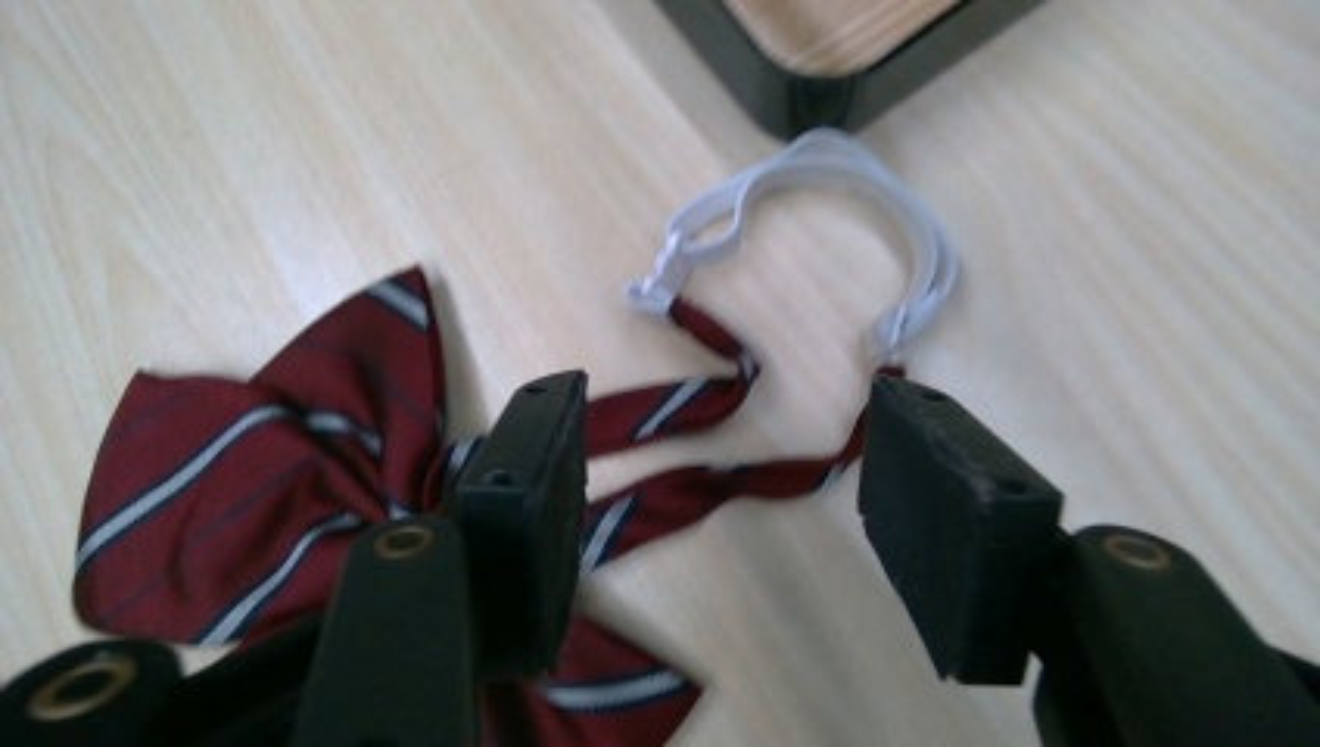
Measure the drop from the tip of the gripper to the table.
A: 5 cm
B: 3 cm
A
